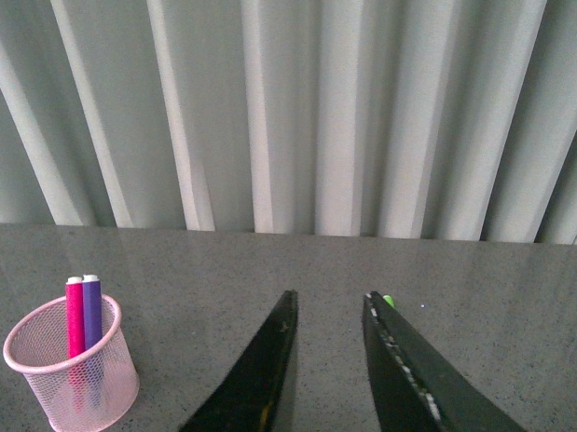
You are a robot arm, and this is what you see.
depth at pixel (350, 308):
48.2 centimetres
measured depth of pixel (206, 261):
58.6 centimetres
range to the cup seen at (74, 369):
29.4 centimetres
depth margin pixel (353, 369) over pixel (393, 331):
32.0 centimetres
